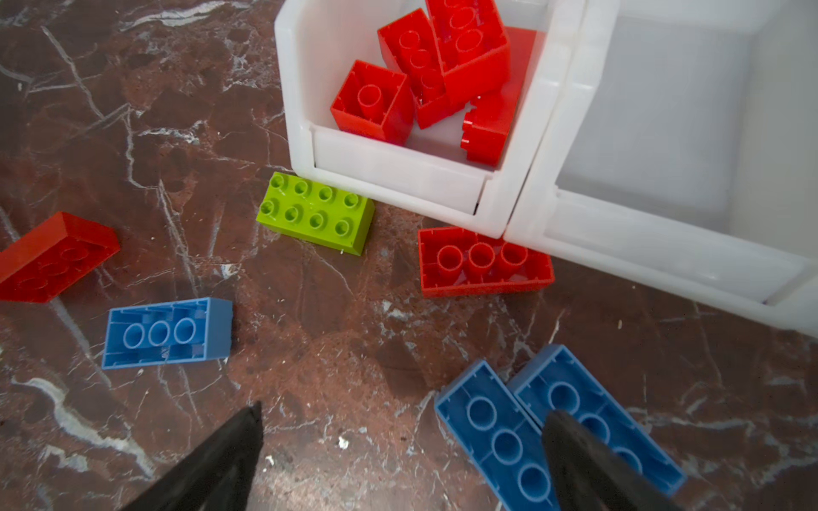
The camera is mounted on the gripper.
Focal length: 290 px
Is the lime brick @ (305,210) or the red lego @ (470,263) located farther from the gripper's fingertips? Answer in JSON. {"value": "lime brick"}
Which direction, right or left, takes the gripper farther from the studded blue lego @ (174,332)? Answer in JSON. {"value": "right"}
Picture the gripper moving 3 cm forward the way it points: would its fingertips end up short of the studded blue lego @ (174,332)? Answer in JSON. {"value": true}
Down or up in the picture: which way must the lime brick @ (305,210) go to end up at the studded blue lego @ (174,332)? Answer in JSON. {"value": "down"}
